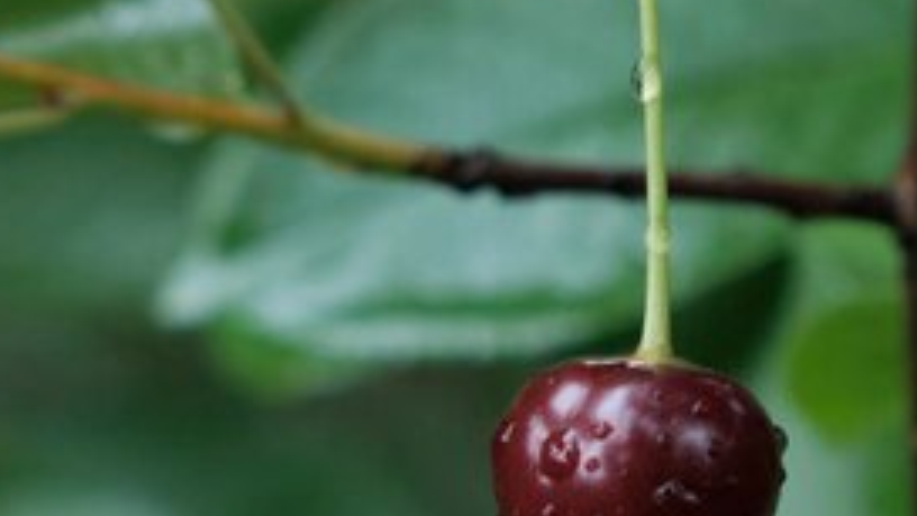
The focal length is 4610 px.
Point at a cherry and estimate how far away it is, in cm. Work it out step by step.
Location: (635, 483)
Edges: (493, 467), (773, 500)
Apparent size = sqrt((773 - 493)**2 + (500 - 467)**2) = 282 px
Actual size ~ 1.9 cm
Depth = focal length * actual size / apparent size = 4610 * 1.9 / 282 = 31.1 cm
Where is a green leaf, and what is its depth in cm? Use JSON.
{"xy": [557, 102], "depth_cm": 45.8}
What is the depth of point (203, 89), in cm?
36.1
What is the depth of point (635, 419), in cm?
30.8
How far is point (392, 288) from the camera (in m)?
0.443
